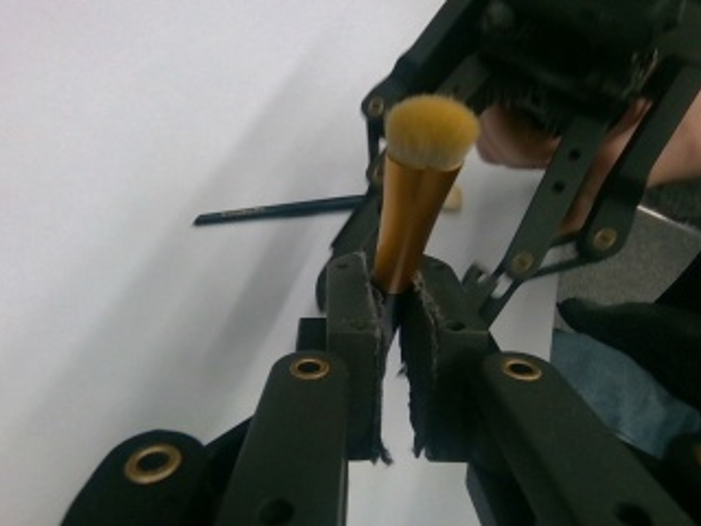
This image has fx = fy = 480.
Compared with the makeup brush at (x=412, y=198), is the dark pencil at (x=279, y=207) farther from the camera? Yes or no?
Yes.
